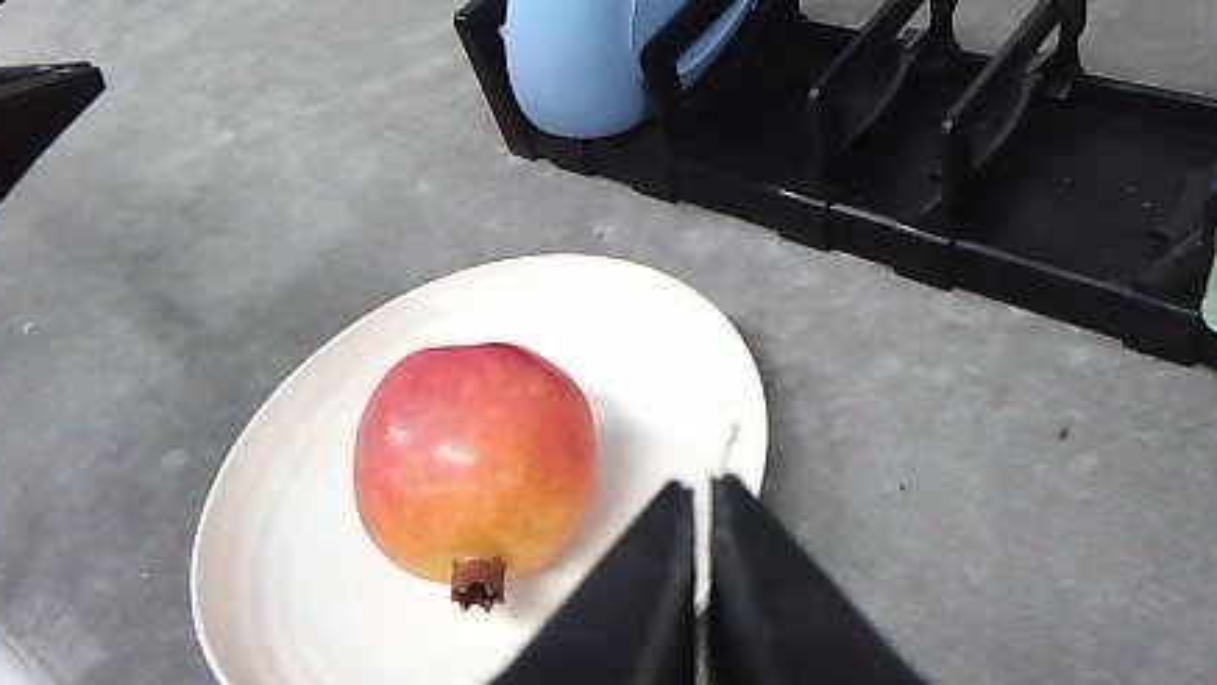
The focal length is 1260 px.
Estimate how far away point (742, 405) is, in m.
0.431
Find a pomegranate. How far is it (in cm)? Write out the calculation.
Pixel: (474, 460)
Opposite edges: (367, 401), (581, 527)
Apparent size = sqrt((581 - 367)^2 + (527 - 401)^2) = 248 px
Actual size: about 7.9 cm
Depth = focal length * actual size / apparent size = 1260 * 7.9 / 248 = 40.1 cm
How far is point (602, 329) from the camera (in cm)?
48.0
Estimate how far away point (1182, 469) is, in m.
0.394
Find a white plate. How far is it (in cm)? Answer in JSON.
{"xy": [313, 586], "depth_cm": 42.6}
